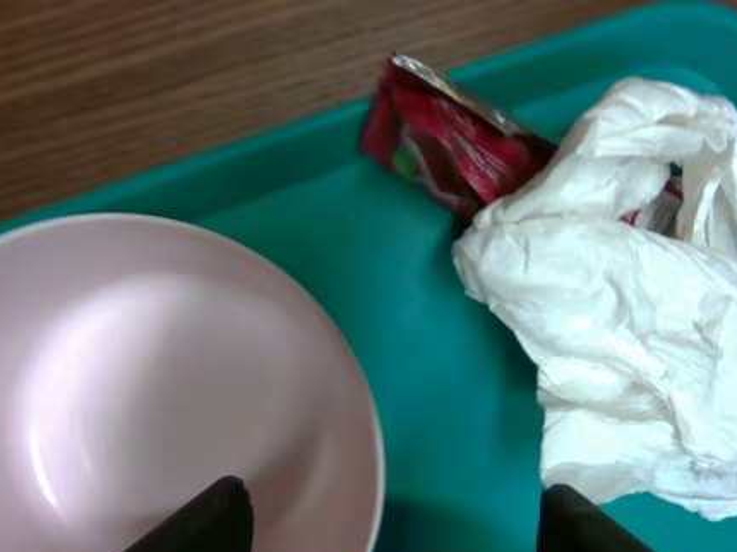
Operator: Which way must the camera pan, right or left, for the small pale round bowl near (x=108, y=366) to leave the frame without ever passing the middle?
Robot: Right.
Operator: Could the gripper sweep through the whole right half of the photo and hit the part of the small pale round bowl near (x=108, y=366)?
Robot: No.
